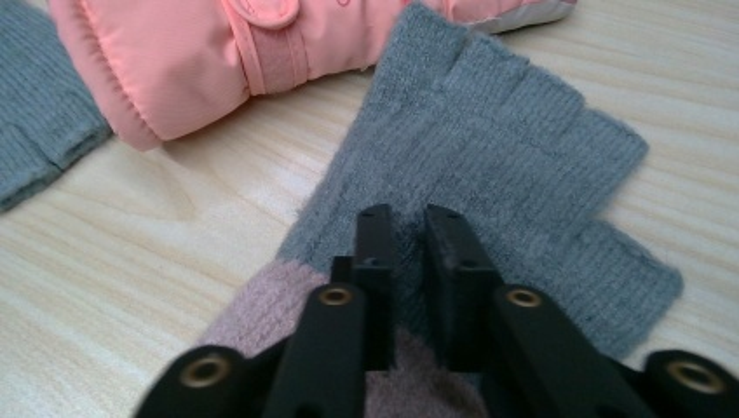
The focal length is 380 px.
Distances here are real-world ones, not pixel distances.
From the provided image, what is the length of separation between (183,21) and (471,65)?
91mm

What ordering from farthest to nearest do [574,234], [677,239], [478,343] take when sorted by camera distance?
1. [677,239]
2. [574,234]
3. [478,343]

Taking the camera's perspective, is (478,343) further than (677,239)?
No

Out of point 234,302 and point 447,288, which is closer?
point 447,288

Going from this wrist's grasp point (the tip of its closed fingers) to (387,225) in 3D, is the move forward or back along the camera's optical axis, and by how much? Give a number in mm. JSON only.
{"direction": "back", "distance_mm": 24}

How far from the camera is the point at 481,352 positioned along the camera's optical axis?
0.228 feet

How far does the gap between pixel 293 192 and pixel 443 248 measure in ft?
0.229

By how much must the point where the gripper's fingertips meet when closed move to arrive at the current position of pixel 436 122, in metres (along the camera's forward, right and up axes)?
(0.005, 0.012, 0.033)

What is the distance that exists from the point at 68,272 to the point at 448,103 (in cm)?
13.6

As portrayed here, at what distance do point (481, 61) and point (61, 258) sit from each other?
154mm

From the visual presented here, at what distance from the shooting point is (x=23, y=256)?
0.416ft

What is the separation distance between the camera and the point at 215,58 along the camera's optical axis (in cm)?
11.9

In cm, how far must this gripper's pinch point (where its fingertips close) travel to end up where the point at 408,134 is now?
3.0

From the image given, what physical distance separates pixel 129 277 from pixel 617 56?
0.647ft

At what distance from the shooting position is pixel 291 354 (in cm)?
5.4

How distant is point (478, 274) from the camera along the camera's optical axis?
68 millimetres

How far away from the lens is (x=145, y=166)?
141mm

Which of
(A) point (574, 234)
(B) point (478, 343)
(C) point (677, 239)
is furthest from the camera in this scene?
(C) point (677, 239)

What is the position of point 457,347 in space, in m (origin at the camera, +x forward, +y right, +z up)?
(0.070, 0.016, -0.026)

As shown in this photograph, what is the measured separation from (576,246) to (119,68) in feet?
0.446

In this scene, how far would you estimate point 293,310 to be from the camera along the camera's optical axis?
91 mm

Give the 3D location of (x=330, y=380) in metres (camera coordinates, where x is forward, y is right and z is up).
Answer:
(0.049, -0.005, -0.022)

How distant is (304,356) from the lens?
5.4 cm

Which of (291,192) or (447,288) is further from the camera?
(291,192)

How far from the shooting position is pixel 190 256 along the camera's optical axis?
0.124 meters

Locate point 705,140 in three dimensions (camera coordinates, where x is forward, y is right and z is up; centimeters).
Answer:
(13.1, 11.7, 2.4)

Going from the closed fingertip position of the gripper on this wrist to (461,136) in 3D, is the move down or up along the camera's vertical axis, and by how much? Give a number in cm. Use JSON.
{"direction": "up", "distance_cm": 2.8}
